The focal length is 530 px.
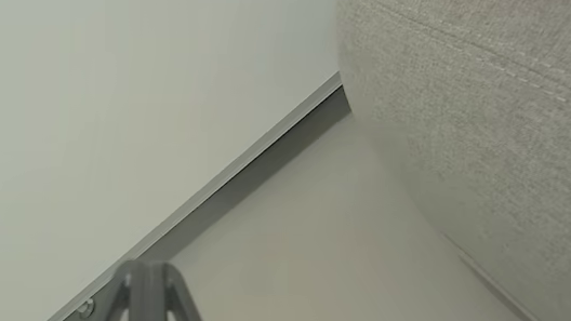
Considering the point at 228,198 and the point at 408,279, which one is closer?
the point at 408,279

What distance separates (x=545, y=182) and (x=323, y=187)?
493mm

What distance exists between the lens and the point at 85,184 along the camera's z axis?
0.671 meters

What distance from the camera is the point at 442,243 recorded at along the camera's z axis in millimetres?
602

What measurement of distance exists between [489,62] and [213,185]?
525 mm

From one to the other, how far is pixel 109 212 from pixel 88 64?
215 mm

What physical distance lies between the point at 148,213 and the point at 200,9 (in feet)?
0.929

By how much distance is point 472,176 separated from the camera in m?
0.297

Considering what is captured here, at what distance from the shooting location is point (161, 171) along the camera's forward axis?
2.333 feet

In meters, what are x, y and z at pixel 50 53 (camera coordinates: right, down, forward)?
(-0.261, -0.126, 0.574)

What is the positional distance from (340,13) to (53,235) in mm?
500

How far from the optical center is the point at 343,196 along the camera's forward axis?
0.712 metres

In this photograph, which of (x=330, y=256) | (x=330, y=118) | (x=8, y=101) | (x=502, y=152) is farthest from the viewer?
(x=330, y=118)

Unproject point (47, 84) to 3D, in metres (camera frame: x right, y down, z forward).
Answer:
(-0.273, -0.093, 0.589)

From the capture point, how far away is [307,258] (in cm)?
67.9

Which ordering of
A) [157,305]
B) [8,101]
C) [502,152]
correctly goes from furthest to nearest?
[8,101], [502,152], [157,305]

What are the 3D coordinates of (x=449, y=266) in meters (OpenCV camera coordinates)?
(0.158, 0.108, 0.582)

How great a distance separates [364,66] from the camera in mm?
363

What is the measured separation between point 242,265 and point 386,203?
0.199 meters

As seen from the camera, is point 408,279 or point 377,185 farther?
point 377,185

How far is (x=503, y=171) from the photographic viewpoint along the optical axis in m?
0.272

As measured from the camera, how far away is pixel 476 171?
291 millimetres

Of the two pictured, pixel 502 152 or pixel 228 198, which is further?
pixel 228 198
